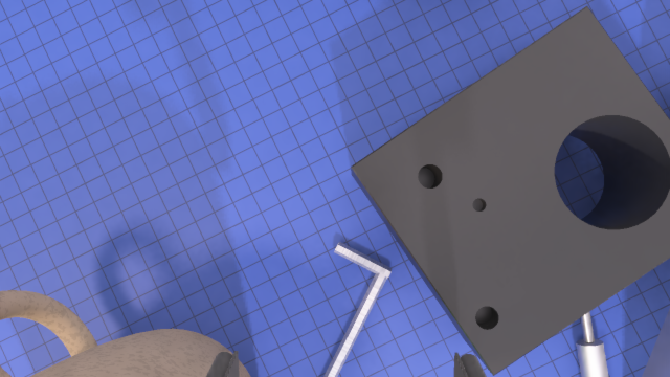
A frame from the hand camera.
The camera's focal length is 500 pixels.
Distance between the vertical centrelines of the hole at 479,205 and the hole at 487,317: 38 millimeters
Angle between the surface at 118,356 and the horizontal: 89°
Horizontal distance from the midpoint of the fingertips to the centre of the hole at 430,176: 69 millimeters
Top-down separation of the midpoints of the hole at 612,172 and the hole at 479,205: 46 millimeters
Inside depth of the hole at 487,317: 8 millimeters
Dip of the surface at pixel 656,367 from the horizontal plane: 90°
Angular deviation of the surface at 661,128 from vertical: 89°
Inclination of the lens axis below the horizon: 87°
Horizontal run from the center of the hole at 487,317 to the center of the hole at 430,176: 52 millimeters
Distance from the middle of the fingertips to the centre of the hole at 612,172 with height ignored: 111 millimeters
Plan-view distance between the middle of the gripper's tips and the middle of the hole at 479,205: 69 millimeters
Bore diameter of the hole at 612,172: 39 millimeters
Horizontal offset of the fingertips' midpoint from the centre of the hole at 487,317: 50 millimeters
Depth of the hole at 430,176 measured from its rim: 17 millimeters
